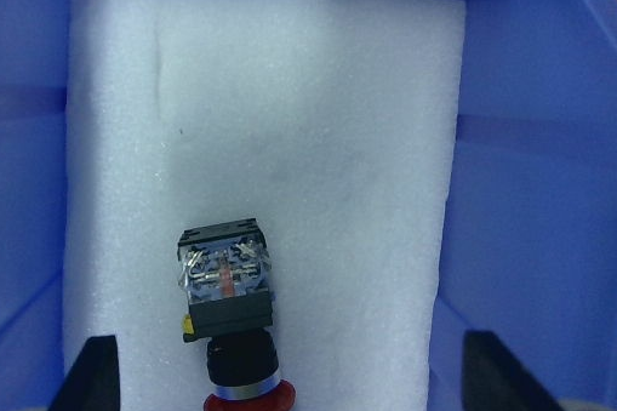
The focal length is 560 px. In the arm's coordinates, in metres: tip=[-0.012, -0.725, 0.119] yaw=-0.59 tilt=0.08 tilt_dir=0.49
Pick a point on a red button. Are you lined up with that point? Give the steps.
Red button: pixel (229, 318)
Where the gripper would land: (270, 288)
Error right in the image: about -0.017 m
Error up in the image: about -0.011 m
Image right, in the arm's axes = (cos(yaw), sin(yaw)) = (cos(-0.59), sin(-0.59)) = (0.831, -0.556)
Image up, in the arm's axes = (-sin(yaw), cos(yaw)) = (0.556, 0.831)
Move = error right * image right + error up * image up = -0.017 * (0.831, -0.556) + (-0.011) * (0.556, 0.831) = (-0.020, 0.000) m
Target = tip + move = (-0.012, -0.725) + (-0.020, 0.000) = (-0.032, -0.725) m
Distance to move = sqrt((-0.020)^2 + 0.000^2) = 0.02000 m
Lined up (within 0.02 m)? 0.02000 >= 0.02, so no
